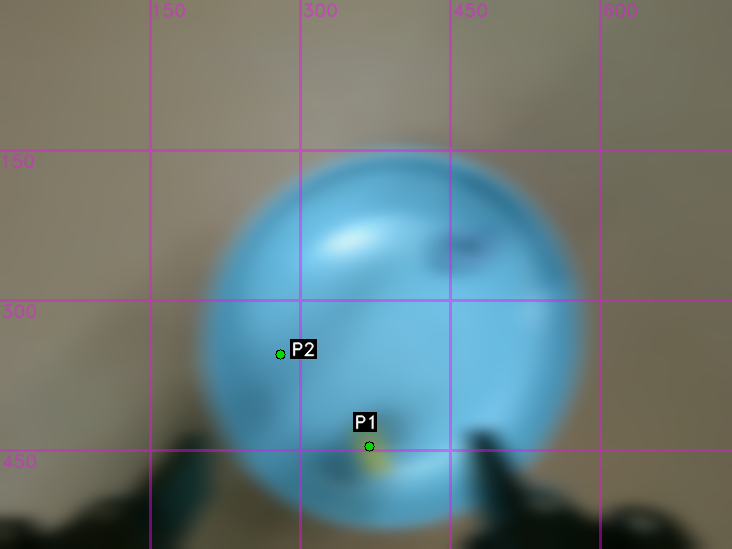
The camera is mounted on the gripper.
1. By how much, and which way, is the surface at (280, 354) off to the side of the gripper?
left 1.4 in
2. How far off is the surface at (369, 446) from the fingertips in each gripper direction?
right 0.5 in / down 1.5 in / forward 2.5 in
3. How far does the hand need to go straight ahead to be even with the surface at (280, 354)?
~3.0 in
